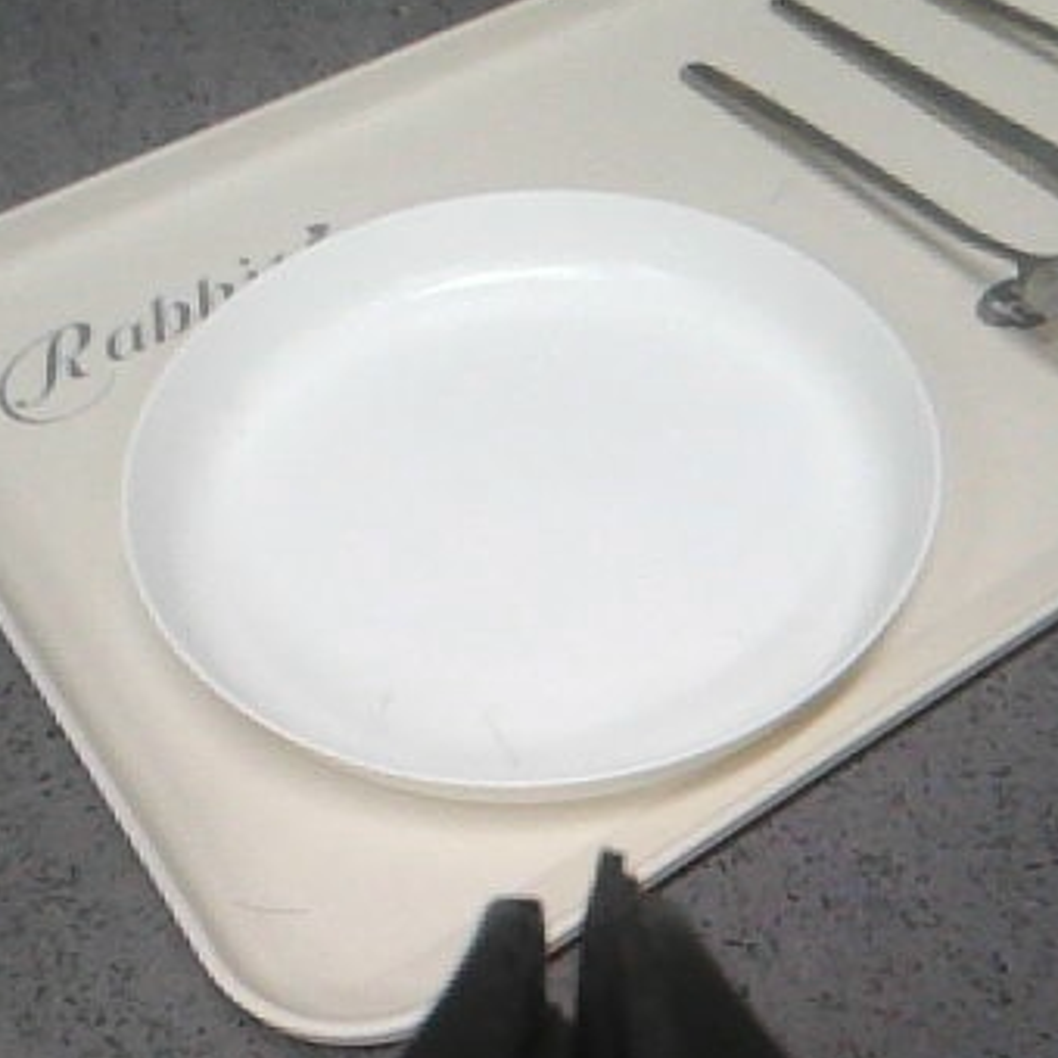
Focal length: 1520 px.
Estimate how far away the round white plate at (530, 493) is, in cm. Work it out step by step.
True span ≈ 18.1 cm
Edge pixels: (126, 494), (938, 494)
Apparent span = 938 - 126 = 812 px
Depth = focal length · true span / apparent span = 1520 · 18.1 / 812 = 33.9 cm
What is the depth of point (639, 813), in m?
0.309
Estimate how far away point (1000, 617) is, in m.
0.335
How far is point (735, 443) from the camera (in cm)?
36.7
